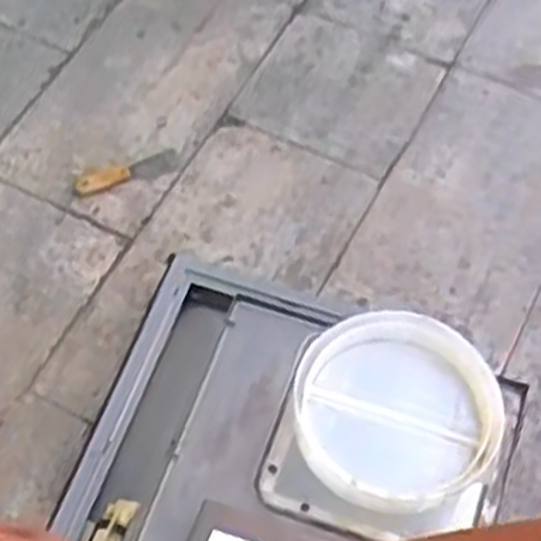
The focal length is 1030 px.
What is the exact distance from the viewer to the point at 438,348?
3.097 ft

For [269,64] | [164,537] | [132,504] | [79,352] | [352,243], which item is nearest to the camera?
[164,537]

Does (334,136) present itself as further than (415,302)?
Yes

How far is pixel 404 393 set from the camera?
3.088ft

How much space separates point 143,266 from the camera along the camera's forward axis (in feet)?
5.415

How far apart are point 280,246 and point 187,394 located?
372 mm

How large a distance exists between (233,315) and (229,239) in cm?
65.7

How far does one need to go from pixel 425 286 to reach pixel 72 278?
0.565 meters

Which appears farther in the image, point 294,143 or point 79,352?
point 294,143

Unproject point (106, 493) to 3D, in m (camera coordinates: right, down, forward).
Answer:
(-0.219, 0.297, 1.356)

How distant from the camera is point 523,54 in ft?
6.994

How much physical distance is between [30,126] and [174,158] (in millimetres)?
280

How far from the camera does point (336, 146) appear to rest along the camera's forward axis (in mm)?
1866

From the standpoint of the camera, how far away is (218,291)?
5.061ft

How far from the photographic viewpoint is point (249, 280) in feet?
5.274

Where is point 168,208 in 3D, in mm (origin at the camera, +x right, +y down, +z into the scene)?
(-172, -105, 1741)

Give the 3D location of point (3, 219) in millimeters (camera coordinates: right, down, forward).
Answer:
(-444, -84, 1711)

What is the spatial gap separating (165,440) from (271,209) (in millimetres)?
507

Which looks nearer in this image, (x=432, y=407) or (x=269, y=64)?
(x=432, y=407)

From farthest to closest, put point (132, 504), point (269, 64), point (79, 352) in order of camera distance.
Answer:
point (269, 64), point (79, 352), point (132, 504)

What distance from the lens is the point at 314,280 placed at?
1.665 m

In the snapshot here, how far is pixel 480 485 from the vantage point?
0.864m

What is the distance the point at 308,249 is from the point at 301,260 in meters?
0.028
